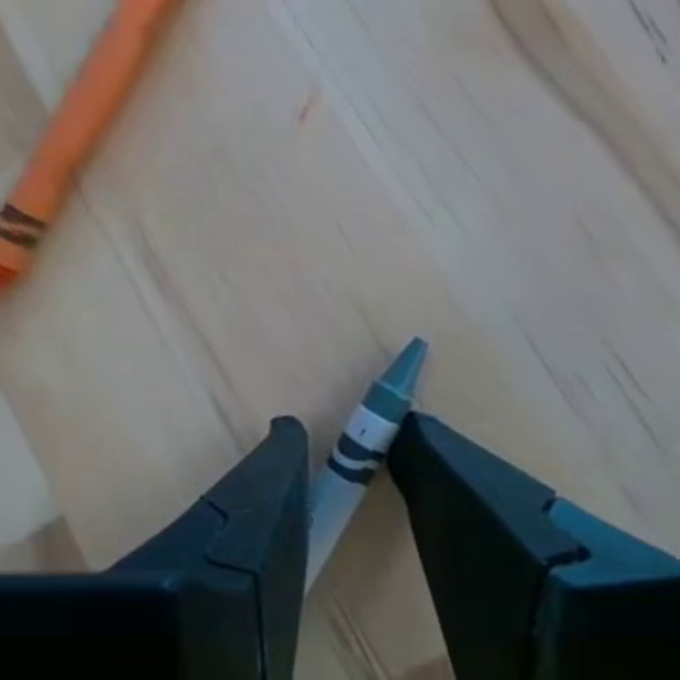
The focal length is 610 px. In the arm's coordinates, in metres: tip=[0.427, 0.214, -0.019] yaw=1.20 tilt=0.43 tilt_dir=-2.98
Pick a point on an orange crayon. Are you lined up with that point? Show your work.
Orange crayon: at (116, 59)
Where the gripper would land: (370, 444)
Error right in the image ~ -0.039 m
Error up in the image ~ 0.064 m
Image right, in the arm's axes = (cos(yaw), sin(yaw)) = (cos(1.20), sin(1.20)) = (0.362, 0.932)
Image up, in the arm's axes = (-sin(yaw), cos(yaw)) = (-0.932, 0.362)
Move = error right * image right + error up * image up = -0.039 * (0.362, 0.932) + 0.064 * (-0.932, 0.362) = (-0.074, -0.013) m
New position = tip + move = (0.427, 0.214) + (-0.074, -0.013) = (0.353, 0.201) m
Length of the move = sqrt((-0.074)**2 + (-0.013)**2) = 0.075 m
Lined up (within 0.02 m)? 0.075 >= 0.02, so no
